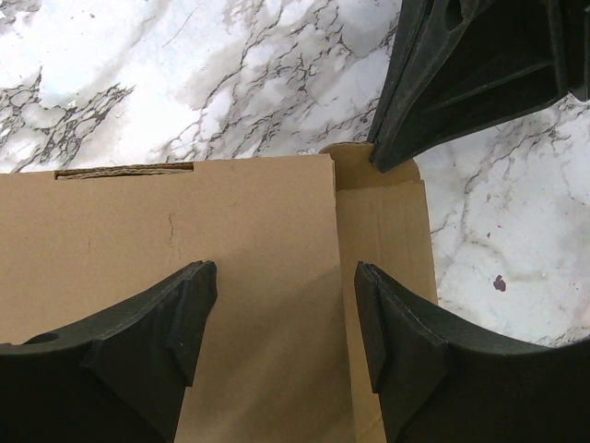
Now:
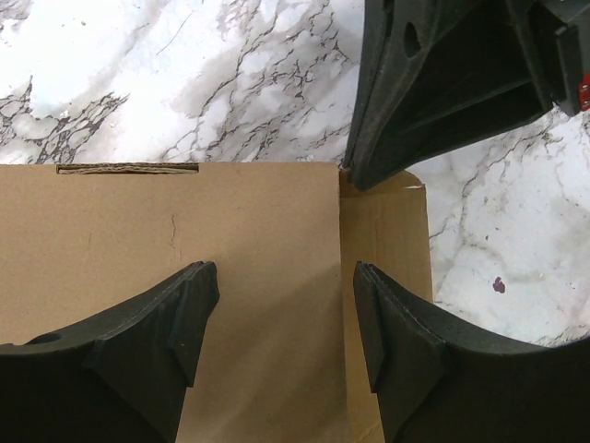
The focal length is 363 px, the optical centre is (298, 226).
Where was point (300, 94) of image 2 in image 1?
[304, 87]
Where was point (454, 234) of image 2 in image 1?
[454, 231]
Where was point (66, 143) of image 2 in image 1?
[73, 132]
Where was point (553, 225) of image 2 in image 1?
[558, 224]
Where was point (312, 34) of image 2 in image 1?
[316, 28]
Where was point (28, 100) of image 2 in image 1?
[37, 90]
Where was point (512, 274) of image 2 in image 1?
[513, 273]
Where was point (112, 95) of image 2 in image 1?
[118, 86]
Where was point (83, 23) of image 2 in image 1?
[92, 15]
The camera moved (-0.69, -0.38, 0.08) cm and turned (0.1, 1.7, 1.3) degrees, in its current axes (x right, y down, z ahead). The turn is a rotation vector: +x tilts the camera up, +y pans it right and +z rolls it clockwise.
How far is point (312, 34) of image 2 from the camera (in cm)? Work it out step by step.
Same point in image 1: (316, 28)
Lens distortion: small
Without the rotation = (316, 28) rotated by (-0.1, -1.7, -1.3) degrees = (301, 29)
Disparity in x = 301 - 312 = -11 px
Pixels from centre = 301 - 298 = 3 px
Depth = (focal length · move right - pixels from centre · move ahead) / disparity = (363 · (-0.69) - 3 · 0.08) / (-11) = (-250.47 - 0.24) / (-11) = -250.71 / (-11) = 22.8 cm
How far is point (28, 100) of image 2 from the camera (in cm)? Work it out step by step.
Same point in image 1: (37, 90)
Lens distortion: small
Without the rotation = (37, 90) rotated by (-0.1, -1.7, -1.3) degrees = (17, 94)
Disparity in x = 17 - 28 = -11 px
Pixels from centre = 17 - 298 = -281 px
Depth = (focal length · move right - pixels from centre · move ahead) / disparity = (363 · (-0.69) - (-281) · 0.08) / (-11) = (-250.47 - (-22.48)) / (-11) = -227.99 / (-11) = 20.7 cm
